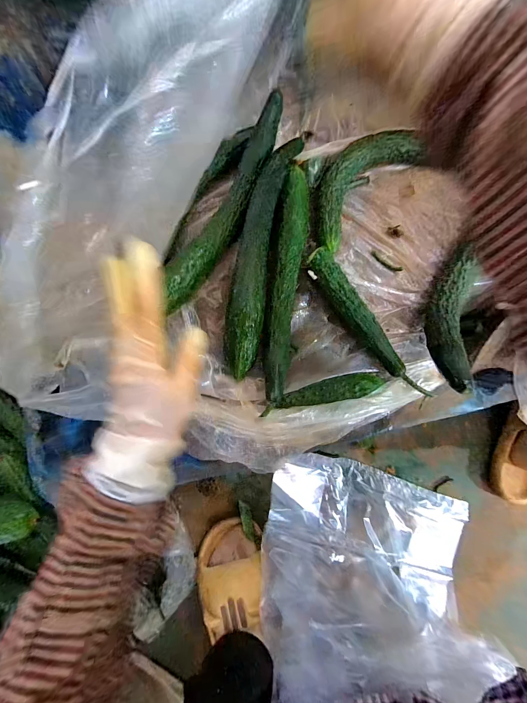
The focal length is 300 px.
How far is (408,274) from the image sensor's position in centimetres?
37.2

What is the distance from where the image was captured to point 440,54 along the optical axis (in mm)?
148

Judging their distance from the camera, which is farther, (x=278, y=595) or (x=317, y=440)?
(x=278, y=595)

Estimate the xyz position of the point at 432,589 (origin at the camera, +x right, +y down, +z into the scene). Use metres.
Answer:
(0.275, 0.386, 0.480)

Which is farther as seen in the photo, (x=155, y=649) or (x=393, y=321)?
(x=155, y=649)

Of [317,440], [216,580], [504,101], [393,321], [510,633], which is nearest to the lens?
[504,101]

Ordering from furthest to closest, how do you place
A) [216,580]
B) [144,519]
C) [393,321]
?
1. [216,580]
2. [393,321]
3. [144,519]

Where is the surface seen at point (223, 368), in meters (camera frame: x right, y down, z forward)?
(-0.047, 0.020, 0.347)

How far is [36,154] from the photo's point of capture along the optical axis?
0.556 ft

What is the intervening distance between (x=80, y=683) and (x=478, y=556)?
1.918ft

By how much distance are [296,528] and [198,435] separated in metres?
0.253

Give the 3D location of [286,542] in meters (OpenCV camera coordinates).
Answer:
(0.034, 0.282, 0.438)

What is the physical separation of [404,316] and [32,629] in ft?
1.394

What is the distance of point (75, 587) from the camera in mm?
191

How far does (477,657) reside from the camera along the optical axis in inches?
14.49

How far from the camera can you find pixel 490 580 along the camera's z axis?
1.594 feet

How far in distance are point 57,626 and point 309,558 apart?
0.354m

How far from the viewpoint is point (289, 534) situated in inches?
17.53

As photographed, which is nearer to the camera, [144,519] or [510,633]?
[144,519]

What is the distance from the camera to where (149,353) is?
227mm

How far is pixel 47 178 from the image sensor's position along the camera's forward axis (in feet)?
0.582

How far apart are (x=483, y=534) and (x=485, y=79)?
2.040ft

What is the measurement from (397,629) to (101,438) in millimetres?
536
